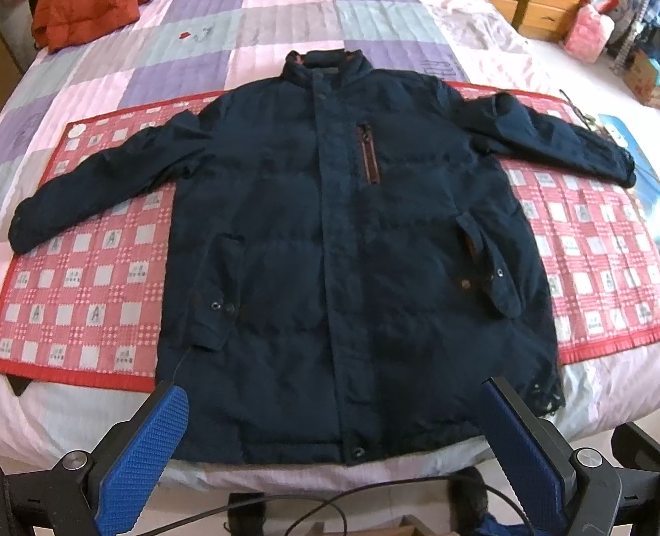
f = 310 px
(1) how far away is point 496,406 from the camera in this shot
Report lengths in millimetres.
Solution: 90
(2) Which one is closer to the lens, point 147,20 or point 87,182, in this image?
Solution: point 87,182
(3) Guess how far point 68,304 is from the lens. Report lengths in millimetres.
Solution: 453
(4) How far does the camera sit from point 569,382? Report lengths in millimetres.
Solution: 365
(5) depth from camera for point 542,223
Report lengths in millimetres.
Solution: 482
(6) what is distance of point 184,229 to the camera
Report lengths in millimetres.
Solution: 508
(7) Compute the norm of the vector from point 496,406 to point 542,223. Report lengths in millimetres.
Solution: 525
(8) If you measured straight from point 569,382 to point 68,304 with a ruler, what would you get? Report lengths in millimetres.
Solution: 863
